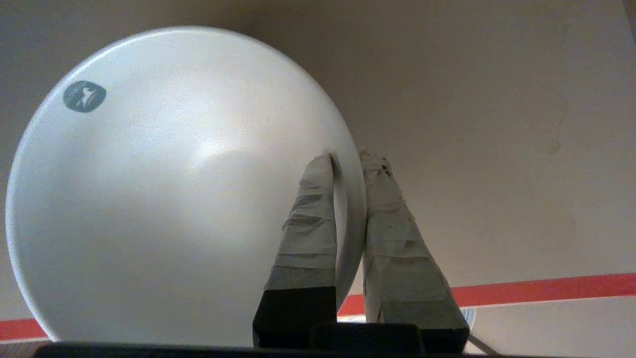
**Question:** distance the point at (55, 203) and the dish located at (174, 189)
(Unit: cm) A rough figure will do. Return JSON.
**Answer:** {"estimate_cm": 5}

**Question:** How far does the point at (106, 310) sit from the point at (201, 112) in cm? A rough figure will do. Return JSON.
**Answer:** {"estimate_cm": 9}

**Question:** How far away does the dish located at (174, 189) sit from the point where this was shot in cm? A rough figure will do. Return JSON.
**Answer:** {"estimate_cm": 16}

